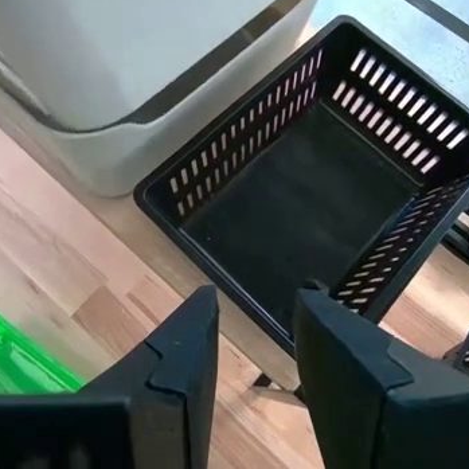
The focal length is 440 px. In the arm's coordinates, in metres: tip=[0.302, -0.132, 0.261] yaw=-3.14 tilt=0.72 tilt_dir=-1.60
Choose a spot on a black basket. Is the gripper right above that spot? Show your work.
Black basket: pixel (317, 187)
Where the gripper would land: (218, 366)
Offset right in the picture ~ 0.051 m
Offset up in the picture ~ 0.090 m
Picture right, in the arm's axes = (cos(yaw), sin(yaw)) = (cos(-3.14), sin(-3.14)) = (-1.000, -0.002)
Picture up, in the arm's axes = (-sin(yaw), cos(yaw)) = (0.002, -1.000)
Move = offset right * picture right + offset up * picture up = 0.051 * (-1.000, -0.002) + 0.090 * (0.002, -1.000) = (-0.051, -0.090) m
Target = tip + move = (0.302, -0.132) + (-0.051, -0.090) = (0.251, -0.222) m
Distance to move = sqrt((-0.051)**2 + (-0.090)**2) = 0.103 m
Lined up (within 0.02 m)? 0.103 >= 0.02, so no
